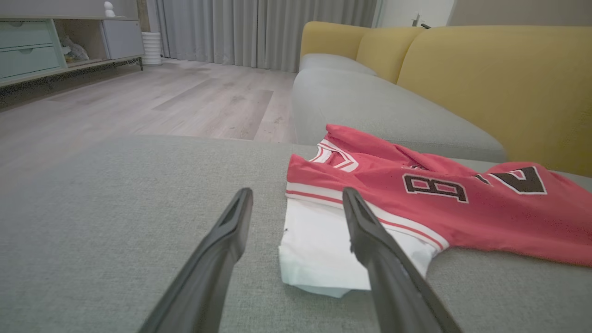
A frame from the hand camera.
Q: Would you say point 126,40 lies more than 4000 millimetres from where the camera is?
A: No.
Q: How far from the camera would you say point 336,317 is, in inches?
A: Approx. 5.8 inches.
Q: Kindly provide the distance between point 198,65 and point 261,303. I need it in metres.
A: Approx. 3.494 metres.
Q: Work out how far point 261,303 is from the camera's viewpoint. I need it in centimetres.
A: Approx. 15.0 centimetres.
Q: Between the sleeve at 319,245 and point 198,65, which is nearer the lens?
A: The sleeve at 319,245.
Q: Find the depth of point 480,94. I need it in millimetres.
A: Approx. 796 millimetres.
